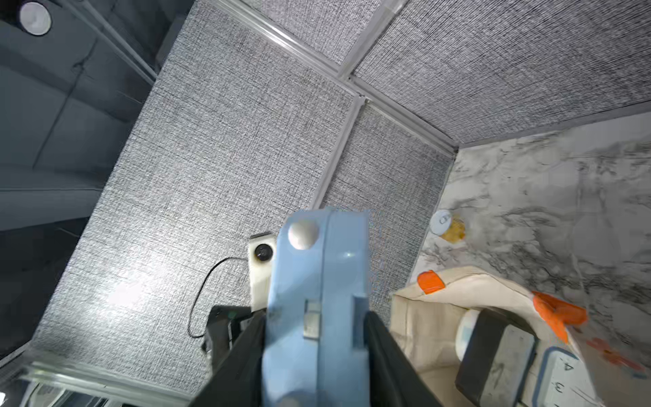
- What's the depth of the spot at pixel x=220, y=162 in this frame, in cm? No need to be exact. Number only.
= 74
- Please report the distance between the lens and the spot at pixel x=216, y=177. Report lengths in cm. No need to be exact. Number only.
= 74
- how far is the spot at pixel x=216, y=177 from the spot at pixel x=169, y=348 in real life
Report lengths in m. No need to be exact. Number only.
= 0.51
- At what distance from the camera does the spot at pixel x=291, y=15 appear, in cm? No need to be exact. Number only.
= 65
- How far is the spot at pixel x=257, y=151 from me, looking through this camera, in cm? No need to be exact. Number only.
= 76
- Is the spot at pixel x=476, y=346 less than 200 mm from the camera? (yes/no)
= no
